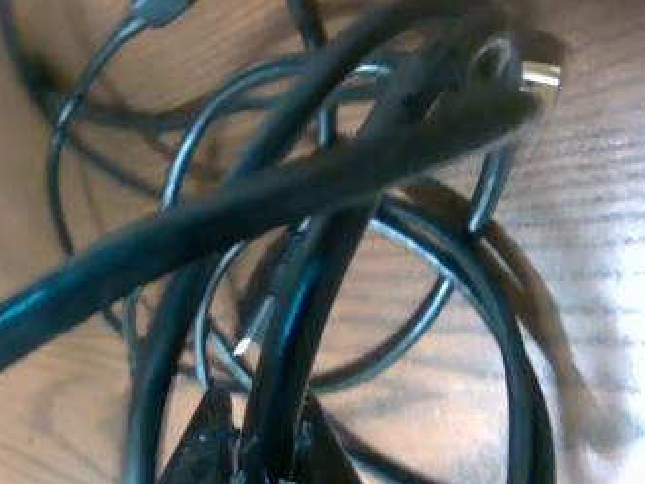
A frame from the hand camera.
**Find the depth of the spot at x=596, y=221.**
roughly 15.6 cm

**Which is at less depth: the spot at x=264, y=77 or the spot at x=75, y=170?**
the spot at x=264, y=77

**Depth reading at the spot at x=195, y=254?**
roughly 8.2 cm

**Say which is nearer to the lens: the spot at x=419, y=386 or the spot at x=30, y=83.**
the spot at x=419, y=386

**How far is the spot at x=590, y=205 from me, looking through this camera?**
roughly 15.6 cm

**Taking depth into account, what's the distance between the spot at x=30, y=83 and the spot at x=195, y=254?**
roughly 25.2 cm

